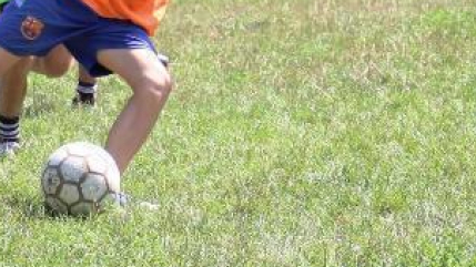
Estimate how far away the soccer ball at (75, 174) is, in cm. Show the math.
Endpoints: (40, 178), (120, 178)
Physical span: about 30.3 cm
Span in the image = 120 - 40 = 80 px
Focal length: about 1400 px
Distance = focal length * physical span / span in the image = 1400 * 30.3 / 80 = 530.2 cm
